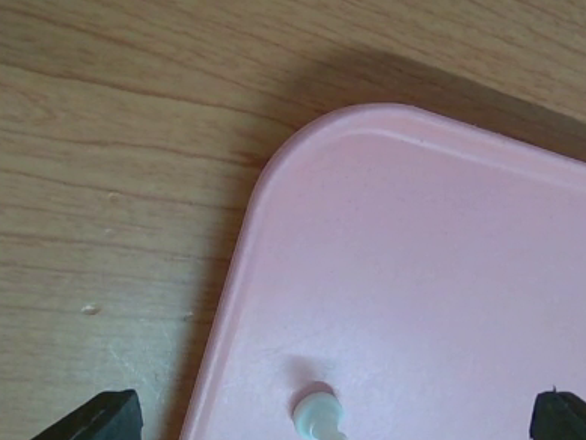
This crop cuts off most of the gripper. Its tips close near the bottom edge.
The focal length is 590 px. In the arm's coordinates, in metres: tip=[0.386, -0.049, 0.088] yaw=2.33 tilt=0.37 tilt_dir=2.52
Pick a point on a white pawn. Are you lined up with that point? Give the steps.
White pawn: pixel (317, 416)
Spot straight below the gripper: (249, 269)
Gap right in the image: about 0.019 m
Gap up in the image: about -0.054 m
Image right, in the arm's axes = (cos(yaw), sin(yaw)) = (cos(2.33), sin(2.33)) = (-0.688, 0.725)
Image up, in the arm's axes = (-sin(yaw), cos(yaw)) = (-0.725, -0.688)
Move = gap right * image right + gap up * image up = 0.019 * (-0.688, 0.725) + (-0.054) * (-0.725, -0.688) = (0.026, 0.051) m
New position = tip + move = (0.386, -0.049) + (0.026, 0.051) = (0.412, 0.002) m
Length of the move = sqrt(0.026^2 + 0.051^2) = 0.057 m
Lined up (within 0.02 m)? 0.057 >= 0.02, so no
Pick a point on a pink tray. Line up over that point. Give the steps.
Pink tray: pixel (434, 265)
Spot straight below the gripper: (249, 269)
Gap right in the image: about 0.059 m
Gap up in the image: about -0.013 m
Image right, in the arm's axes = (cos(yaw), sin(yaw)) = (cos(2.33), sin(2.33)) = (-0.688, 0.725)
Image up, in the arm's axes = (-sin(yaw), cos(yaw)) = (-0.725, -0.688)
Move = gap right * image right + gap up * image up = 0.059 * (-0.688, 0.725) + (-0.013) * (-0.725, -0.688) = (-0.031, 0.052) m
New position = tip + move = (0.386, -0.049) + (-0.031, 0.052) = (0.355, 0.003) m
Length of the move = sqrt((-0.031)^2 + 0.052^2) = 0.061 m
Lined up to begin with (within 0.02 m)? 0.061 >= 0.02, so no
